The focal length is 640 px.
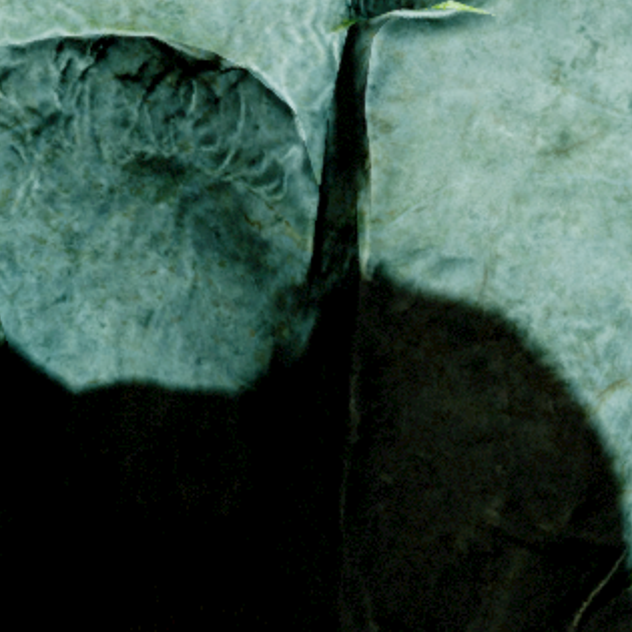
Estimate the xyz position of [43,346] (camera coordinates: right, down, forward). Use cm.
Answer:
(-82, 8, 186)

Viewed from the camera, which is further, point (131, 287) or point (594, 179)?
point (131, 287)

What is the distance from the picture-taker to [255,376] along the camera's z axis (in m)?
1.81

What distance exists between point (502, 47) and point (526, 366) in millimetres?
688

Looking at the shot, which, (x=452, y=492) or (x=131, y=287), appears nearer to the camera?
(x=452, y=492)

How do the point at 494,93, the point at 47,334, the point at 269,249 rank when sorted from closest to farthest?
the point at 494,93 → the point at 269,249 → the point at 47,334

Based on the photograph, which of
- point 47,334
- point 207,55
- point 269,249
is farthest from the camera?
point 47,334

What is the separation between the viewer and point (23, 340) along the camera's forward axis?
182 centimetres

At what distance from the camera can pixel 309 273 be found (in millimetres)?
1608

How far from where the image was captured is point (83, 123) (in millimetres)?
1613

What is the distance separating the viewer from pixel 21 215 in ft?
5.53

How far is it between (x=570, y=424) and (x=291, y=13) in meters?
1.13

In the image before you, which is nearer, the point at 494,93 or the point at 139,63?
the point at 494,93

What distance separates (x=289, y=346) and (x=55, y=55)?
0.96 metres

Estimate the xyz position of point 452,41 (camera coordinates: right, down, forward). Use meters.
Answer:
(0.30, -0.61, 1.40)

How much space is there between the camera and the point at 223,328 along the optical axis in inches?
71.7

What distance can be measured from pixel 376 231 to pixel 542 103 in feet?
1.48

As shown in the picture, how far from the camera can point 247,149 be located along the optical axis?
159 centimetres

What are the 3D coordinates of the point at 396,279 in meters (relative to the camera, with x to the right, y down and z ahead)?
(0.17, -0.09, 1.43)

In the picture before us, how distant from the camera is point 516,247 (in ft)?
4.65

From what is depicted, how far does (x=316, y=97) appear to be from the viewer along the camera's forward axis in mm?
1532

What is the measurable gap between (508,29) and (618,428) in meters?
0.88

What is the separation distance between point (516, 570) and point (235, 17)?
140 cm
